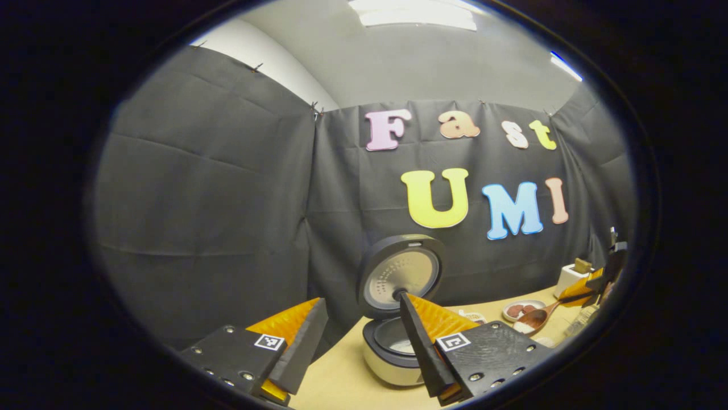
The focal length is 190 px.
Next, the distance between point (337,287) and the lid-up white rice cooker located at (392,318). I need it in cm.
About 59.8 centimetres, straight-line.

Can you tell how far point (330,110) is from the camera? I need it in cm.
Its depth is about 120.2 centimetres.

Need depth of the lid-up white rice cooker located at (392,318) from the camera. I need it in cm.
Roughly 38.2 centimetres.

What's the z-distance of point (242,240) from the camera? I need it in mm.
Around 604 millimetres.

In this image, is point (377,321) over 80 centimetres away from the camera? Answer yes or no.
no

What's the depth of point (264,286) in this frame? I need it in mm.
Its depth is about 648 millimetres.

